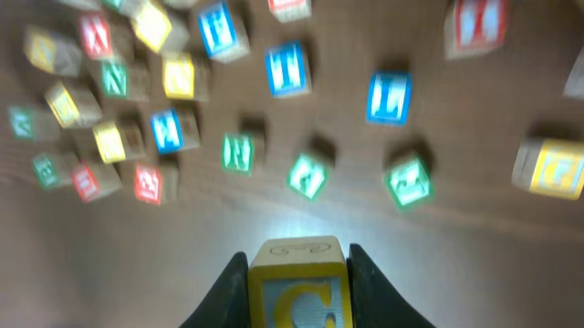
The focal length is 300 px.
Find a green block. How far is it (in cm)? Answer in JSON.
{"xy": [406, 178], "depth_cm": 22.8}
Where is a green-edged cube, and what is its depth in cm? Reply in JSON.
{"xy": [238, 153], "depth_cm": 26.2}
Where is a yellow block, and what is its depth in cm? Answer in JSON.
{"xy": [298, 274], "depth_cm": 8.2}
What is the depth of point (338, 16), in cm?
25.2
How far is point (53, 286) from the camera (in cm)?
39.6
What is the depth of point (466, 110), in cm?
23.7
